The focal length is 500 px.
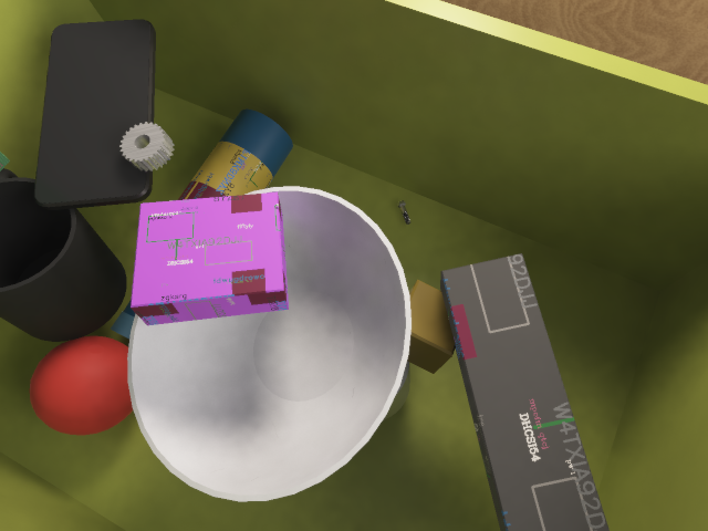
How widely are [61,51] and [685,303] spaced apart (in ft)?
1.674

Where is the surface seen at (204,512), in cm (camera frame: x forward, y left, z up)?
(40.8, 11.9, -19.9)

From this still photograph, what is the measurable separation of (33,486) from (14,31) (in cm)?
36.8

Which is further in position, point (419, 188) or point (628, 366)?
point (419, 188)

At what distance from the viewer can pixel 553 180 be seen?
368mm

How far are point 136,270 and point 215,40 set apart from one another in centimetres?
24.2

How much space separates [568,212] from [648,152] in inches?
4.02

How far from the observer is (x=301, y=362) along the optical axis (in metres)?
0.336

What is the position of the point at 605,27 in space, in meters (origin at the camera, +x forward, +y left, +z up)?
(0.515, -0.271, 0.256)

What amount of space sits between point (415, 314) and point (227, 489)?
0.142m

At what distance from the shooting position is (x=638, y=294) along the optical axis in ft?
1.413

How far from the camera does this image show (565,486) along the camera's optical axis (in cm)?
24.1

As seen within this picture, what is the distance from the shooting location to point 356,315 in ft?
1.085

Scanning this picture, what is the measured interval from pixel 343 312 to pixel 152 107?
8.12 inches

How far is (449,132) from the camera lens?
37.9 centimetres

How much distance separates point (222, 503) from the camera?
0.409 metres

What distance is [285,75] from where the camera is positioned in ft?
1.387

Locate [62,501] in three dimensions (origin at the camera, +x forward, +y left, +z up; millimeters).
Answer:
(407, 228, -186)

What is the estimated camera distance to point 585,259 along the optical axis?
0.444 m
